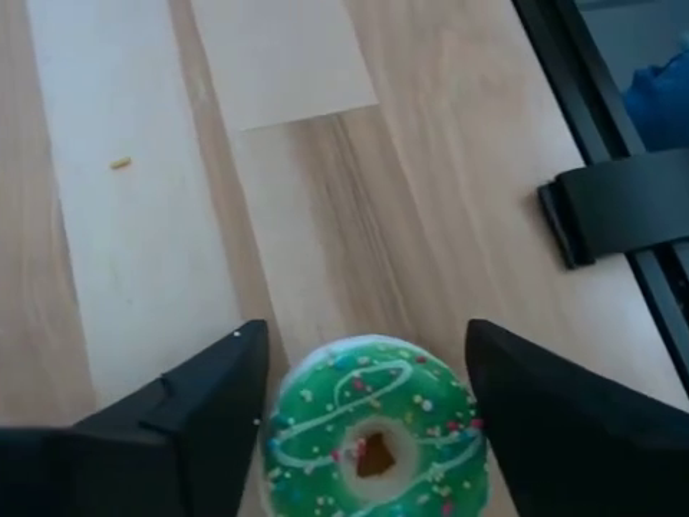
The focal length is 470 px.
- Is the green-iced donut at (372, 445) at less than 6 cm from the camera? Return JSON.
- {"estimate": false}
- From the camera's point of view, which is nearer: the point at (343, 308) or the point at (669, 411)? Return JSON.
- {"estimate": "point at (669, 411)"}
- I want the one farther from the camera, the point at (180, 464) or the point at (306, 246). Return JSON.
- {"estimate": "point at (306, 246)"}
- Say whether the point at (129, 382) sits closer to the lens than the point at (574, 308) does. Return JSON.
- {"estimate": true}
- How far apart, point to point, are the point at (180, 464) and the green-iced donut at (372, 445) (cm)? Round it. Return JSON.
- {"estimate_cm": 5}
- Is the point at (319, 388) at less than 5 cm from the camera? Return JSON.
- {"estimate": false}
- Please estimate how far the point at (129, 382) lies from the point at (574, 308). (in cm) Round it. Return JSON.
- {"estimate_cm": 9}
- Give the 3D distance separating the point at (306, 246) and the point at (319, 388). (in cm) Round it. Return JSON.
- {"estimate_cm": 3}
